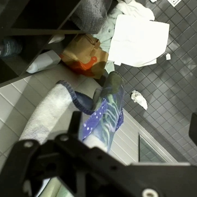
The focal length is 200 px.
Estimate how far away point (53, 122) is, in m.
0.456
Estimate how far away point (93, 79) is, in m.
1.348
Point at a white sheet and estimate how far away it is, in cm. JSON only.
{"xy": [139, 41], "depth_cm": 116.0}
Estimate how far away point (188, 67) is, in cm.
120.3
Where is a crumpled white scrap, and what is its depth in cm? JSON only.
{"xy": [139, 100], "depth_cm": 130.7}
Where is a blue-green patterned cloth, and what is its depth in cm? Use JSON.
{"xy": [112, 109], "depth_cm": 57.1}
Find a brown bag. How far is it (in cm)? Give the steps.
Location: (85, 52)
Endpoints: (70, 42), (104, 70)
Span in the image = sqrt((104 - 70)^2 + (70 - 42)^2) = 44 px
Real span ≈ 21.5 cm
Distance = focal length * real span / span in the image = 200 * 21.5 / 44 = 97.7 cm
